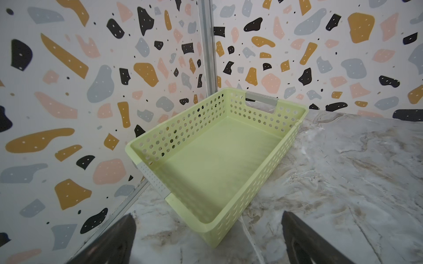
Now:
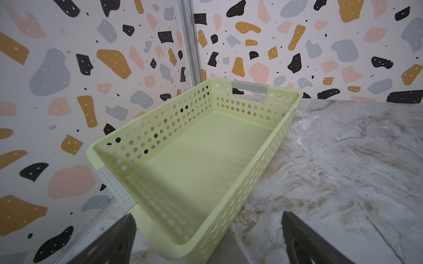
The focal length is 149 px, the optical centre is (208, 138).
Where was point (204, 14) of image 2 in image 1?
[223, 28]
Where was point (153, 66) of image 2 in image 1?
[176, 75]
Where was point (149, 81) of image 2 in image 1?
[172, 87]
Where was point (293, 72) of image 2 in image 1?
[304, 84]
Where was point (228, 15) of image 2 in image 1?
[245, 30]
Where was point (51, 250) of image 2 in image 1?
[92, 225]
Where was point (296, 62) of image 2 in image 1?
[307, 76]
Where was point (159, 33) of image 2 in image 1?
[182, 45]
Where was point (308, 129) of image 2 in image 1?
[313, 140]
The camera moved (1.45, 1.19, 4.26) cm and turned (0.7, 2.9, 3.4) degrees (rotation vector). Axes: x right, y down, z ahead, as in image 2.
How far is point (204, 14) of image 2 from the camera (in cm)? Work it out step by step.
Match in image 1: (223, 28)
Lens distortion: small, but non-square pixels can throw off triangulation
Depth ≈ 40.3 cm
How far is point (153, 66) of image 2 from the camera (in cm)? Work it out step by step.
Match in image 1: (176, 75)
Lens distortion: small, but non-square pixels can throw off triangulation
Depth ≈ 35.6 cm
